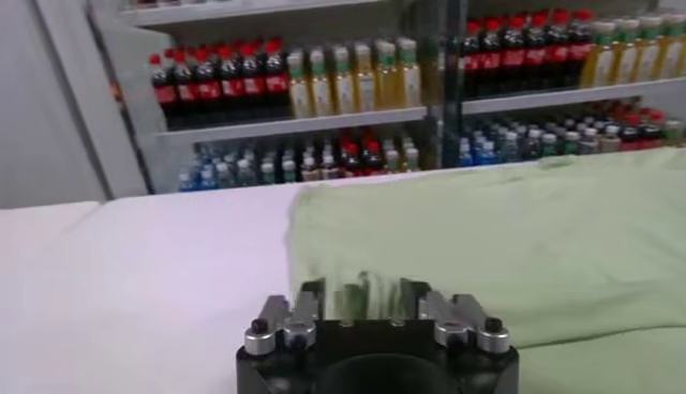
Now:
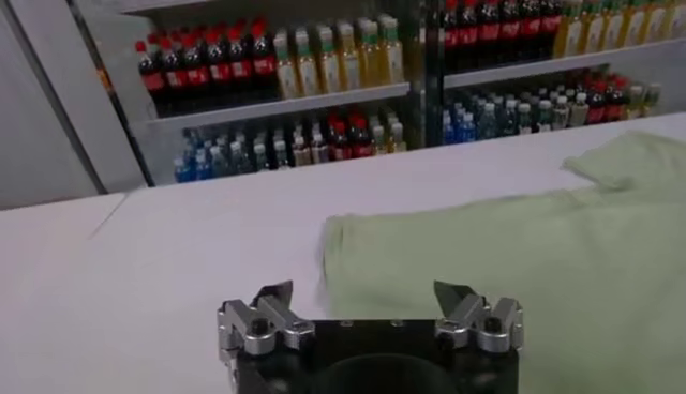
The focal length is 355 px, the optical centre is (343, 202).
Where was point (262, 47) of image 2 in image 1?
[275, 65]
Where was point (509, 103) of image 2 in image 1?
[533, 133]
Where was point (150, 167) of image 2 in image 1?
[155, 181]
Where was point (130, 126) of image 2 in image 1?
[137, 138]
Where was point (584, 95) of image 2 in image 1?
[615, 128]
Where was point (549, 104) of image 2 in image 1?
[576, 136]
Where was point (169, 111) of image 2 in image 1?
[179, 125]
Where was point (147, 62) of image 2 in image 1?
[160, 75]
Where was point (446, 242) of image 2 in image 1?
[453, 284]
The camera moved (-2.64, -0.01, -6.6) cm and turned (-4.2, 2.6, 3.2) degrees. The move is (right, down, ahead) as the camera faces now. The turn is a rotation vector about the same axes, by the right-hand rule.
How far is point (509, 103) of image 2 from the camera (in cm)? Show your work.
In image 1: (533, 133)
Lens distortion: small
Corrected for the turn = (533, 133) rotated by (4.2, -2.6, -3.2) degrees = (511, 97)
Disparity in y = 97 - 103 = -6 px, too small to triangulate
Estimated depth ~ 127.5 cm
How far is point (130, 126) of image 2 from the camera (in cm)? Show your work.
In image 1: (137, 138)
Lens distortion: small
Corrected for the turn = (137, 138) rotated by (4.2, -2.6, -3.2) degrees = (107, 121)
Disparity in x = 107 - 130 = -23 px
Pixels from centre = 107 - 343 = -236 px
Depth = (focal length * move right - pixels from centre * move ahead) / disparity = (355 * (-2.64) - (-236) * (-6.6)) / (-23) = (-937.2 - 1557.6) / (-23) = -2494.8 / (-23) = 108.5 cm
